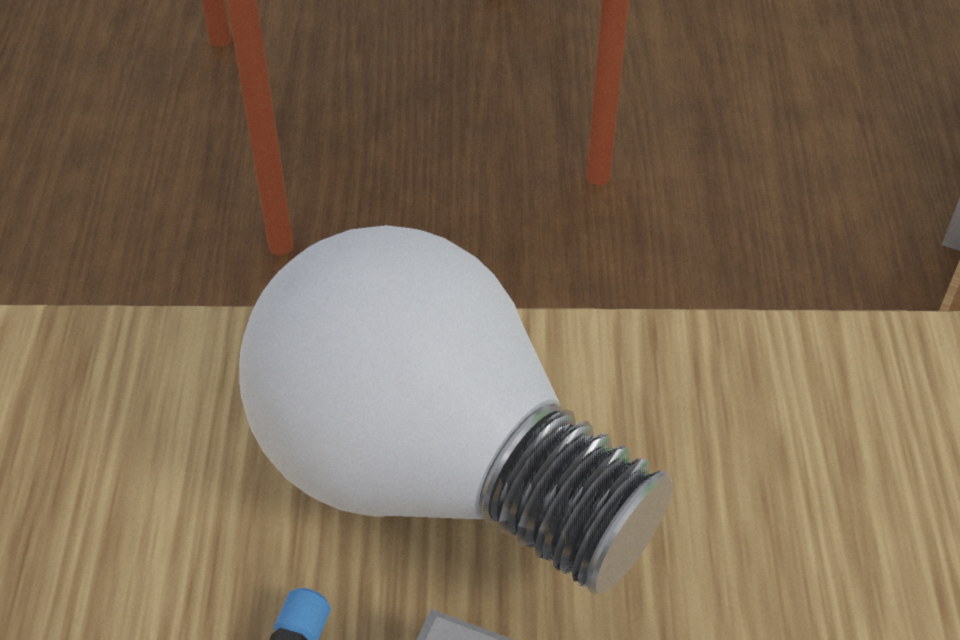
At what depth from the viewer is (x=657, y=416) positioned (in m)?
0.29

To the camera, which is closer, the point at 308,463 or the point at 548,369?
the point at 308,463

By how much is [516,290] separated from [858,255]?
0.39 meters

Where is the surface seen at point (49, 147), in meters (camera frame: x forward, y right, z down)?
(1.639, -0.516, -0.207)

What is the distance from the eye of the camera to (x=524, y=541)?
0.814 ft

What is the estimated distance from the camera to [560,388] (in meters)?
0.30

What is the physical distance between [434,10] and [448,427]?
1628 mm

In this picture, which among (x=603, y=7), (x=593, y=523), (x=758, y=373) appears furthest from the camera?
(x=603, y=7)

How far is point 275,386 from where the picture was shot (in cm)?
24.5

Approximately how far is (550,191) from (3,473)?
4.380 ft

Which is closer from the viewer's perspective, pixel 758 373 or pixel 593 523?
pixel 593 523

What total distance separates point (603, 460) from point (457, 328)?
35 mm

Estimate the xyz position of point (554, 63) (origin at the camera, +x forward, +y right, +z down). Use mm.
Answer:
(1741, 95, -327)

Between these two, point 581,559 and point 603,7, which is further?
point 603,7

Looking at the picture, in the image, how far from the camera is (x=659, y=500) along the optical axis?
0.24 meters

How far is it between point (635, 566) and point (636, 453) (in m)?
0.03

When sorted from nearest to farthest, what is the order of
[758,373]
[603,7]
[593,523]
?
[593,523], [758,373], [603,7]

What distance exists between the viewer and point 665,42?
176.9 cm

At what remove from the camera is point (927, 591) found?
0.27 meters

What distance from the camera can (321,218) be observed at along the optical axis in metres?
1.56

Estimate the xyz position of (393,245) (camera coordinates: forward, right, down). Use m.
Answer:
(0.251, -0.016, -0.014)

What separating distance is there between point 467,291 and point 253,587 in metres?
0.07

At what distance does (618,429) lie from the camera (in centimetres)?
29.2
